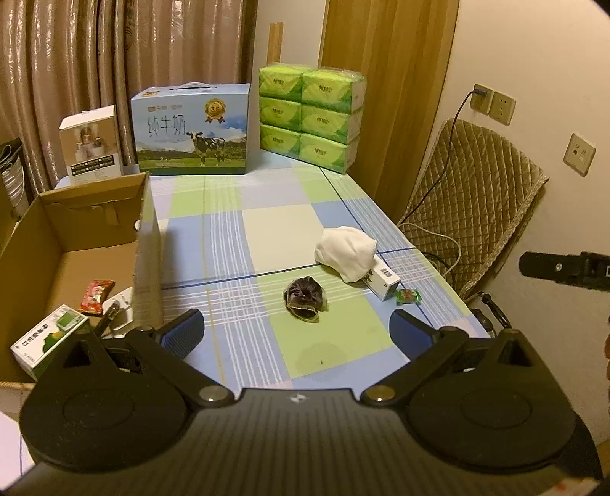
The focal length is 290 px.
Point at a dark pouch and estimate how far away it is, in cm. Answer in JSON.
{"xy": [305, 300], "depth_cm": 35.7}
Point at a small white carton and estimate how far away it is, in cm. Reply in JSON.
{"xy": [383, 281], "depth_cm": 39.3}
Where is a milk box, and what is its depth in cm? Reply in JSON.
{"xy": [191, 130], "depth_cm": 57.1}
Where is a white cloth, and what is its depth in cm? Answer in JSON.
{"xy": [349, 252], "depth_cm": 39.8}
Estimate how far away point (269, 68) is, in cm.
63.0
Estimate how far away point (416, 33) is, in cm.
67.0
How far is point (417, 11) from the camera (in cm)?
61.5
